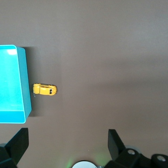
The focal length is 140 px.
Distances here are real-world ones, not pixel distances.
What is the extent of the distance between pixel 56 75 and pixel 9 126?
0.36 meters

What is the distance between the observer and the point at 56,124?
670 mm

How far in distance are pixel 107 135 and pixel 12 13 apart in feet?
2.33

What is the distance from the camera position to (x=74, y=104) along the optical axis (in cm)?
64.8

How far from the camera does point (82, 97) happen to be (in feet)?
2.10

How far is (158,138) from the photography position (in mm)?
701

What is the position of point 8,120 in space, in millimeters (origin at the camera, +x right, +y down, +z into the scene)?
(-332, 159, 575)

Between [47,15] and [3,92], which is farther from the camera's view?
[3,92]

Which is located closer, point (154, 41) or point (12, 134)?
point (154, 41)

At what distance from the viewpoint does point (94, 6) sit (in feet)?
1.82

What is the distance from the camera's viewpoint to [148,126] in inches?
26.94

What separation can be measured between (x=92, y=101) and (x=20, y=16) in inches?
19.07

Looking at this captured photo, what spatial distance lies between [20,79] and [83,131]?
39.2 centimetres

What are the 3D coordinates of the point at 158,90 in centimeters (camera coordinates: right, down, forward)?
(34.6, 2.9, 64.4)

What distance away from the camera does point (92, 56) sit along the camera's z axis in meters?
0.60

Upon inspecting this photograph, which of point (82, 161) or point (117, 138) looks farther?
point (82, 161)

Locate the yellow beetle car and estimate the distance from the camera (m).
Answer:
[44, 90], 0.602 m

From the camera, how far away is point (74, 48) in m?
0.59
